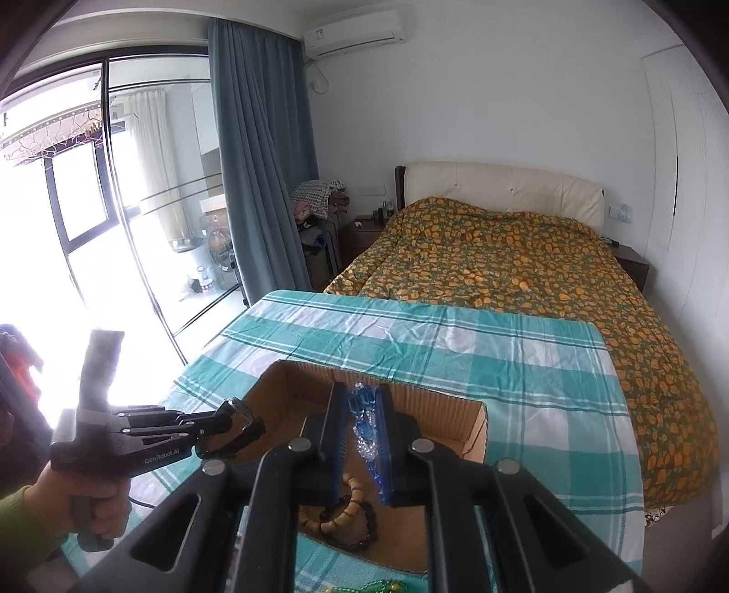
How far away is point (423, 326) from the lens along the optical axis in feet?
1.860

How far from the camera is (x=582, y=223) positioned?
1.515 metres

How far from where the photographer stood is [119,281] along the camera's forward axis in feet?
6.011

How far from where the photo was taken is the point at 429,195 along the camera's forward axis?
1985 mm

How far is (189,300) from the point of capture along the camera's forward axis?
8.685 feet

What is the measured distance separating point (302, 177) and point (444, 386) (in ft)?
7.961

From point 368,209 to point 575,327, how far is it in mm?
2221

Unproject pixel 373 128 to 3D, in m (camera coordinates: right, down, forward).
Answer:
(0.118, -1.579, 1.992)

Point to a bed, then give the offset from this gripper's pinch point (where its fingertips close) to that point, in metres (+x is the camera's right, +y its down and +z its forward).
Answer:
[524,265], offset (0.932, -0.320, 1.239)

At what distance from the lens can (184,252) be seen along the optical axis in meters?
2.483

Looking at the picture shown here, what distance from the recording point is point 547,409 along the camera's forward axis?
0.345 metres

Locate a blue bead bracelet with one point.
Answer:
[365, 424]

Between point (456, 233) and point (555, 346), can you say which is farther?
point (456, 233)

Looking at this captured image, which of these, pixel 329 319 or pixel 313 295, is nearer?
pixel 329 319

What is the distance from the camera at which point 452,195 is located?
189.6cm

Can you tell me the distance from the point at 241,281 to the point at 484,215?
1767 mm

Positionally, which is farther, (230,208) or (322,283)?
(322,283)

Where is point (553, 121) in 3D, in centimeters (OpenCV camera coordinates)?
(148.3, -148.2, 134.9)

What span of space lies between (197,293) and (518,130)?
3443 mm
